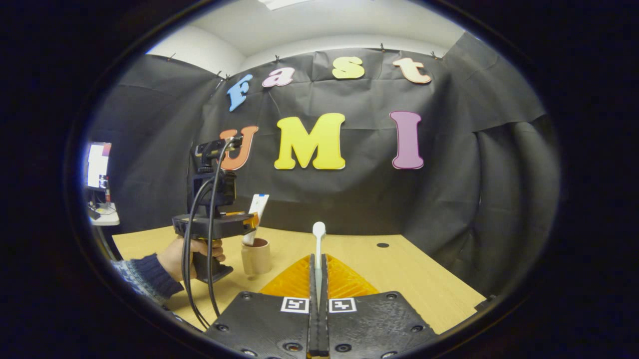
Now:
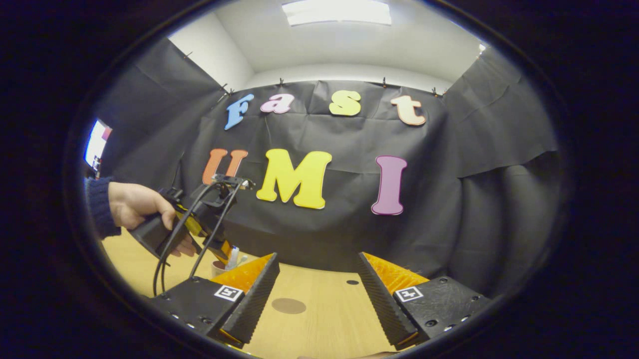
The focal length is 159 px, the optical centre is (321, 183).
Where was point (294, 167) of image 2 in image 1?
[308, 132]
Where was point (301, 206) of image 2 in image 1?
[322, 168]
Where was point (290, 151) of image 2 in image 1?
[301, 118]
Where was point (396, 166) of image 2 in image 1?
[410, 120]
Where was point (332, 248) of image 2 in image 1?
[359, 209]
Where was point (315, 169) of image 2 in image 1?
[330, 130]
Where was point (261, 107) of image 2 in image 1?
[263, 84]
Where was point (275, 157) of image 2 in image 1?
[287, 125]
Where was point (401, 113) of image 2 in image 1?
[405, 73]
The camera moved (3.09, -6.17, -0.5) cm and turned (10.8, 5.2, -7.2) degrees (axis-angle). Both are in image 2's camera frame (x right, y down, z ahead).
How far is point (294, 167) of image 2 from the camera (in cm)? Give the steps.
In image 1: (308, 132)
Lens distortion: too large to triangulate
Depth by eye ~ 80.8 cm
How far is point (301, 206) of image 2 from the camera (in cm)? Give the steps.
In image 1: (322, 168)
Lens distortion: small
Corrected for the turn = (322, 168) rotated by (-10.8, -5.2, 7.2) degrees = (308, 197)
Shift in y = 197 - 206 = -9 px, too small to triangulate
Depth by eye ~ 75.0 cm
